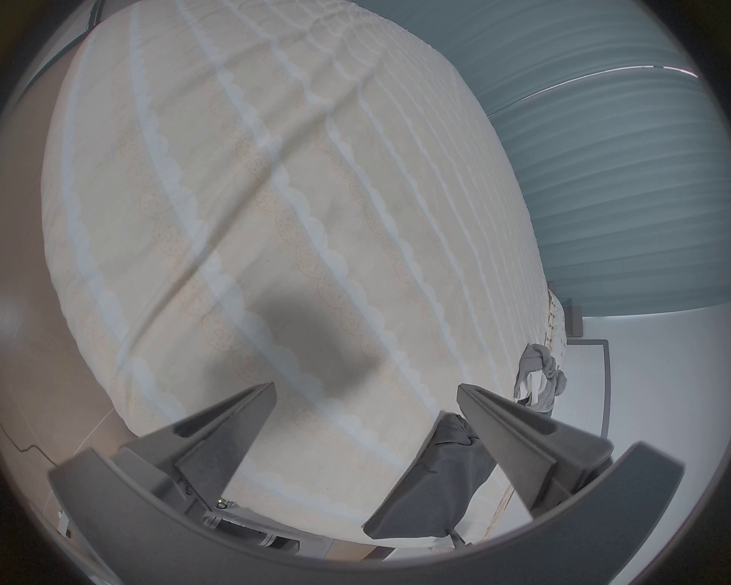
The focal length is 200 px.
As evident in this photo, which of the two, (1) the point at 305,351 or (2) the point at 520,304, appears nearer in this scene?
(1) the point at 305,351

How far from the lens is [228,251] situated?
108 mm

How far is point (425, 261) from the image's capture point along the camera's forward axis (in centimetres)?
22.3

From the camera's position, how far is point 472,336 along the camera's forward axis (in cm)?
28.3

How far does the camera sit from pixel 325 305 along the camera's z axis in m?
0.147

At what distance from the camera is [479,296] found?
1.004 ft

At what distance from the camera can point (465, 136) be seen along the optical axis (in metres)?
0.385

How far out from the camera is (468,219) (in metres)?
0.308

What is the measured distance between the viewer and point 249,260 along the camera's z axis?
0.117m

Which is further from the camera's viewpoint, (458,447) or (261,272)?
(458,447)

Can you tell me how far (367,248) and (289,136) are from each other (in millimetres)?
121

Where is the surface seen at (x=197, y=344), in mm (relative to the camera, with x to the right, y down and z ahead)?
(-101, 31, 94)

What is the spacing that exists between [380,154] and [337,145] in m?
0.057

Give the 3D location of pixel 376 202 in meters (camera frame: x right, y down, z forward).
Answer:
(0.011, -0.090, 0.186)

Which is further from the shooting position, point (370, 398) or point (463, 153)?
point (463, 153)

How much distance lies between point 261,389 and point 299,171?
15.5 cm

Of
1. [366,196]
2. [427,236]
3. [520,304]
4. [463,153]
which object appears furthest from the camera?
[520,304]

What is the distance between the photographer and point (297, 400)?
0.419ft

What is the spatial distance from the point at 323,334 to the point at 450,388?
20.1 centimetres

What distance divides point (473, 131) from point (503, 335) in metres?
0.595

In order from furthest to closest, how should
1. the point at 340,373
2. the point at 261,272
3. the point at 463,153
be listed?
the point at 463,153
the point at 340,373
the point at 261,272

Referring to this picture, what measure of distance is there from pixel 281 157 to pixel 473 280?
12.04 inches

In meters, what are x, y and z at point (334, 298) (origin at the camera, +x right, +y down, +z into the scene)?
(-0.024, 0.004, 0.152)
